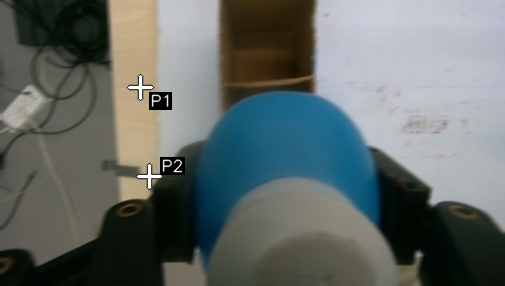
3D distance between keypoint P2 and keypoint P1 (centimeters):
16.1
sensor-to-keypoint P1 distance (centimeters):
45.7
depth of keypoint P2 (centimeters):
47.9
